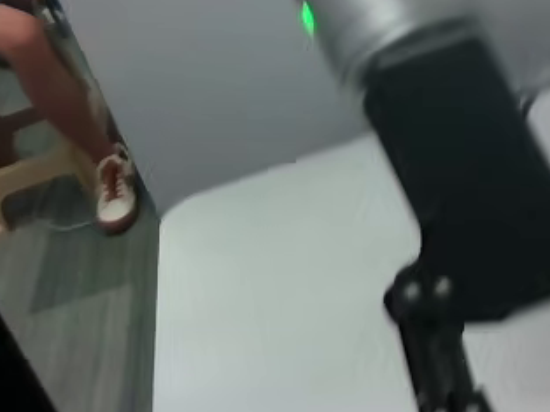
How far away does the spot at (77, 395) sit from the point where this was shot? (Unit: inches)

70.4 inches

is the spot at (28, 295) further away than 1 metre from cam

yes

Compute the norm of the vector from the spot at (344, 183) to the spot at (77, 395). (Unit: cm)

120.3 centimetres

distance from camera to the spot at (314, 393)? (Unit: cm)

53.4 centimetres

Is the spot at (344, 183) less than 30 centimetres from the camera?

no

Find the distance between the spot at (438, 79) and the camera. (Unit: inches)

15.9 inches

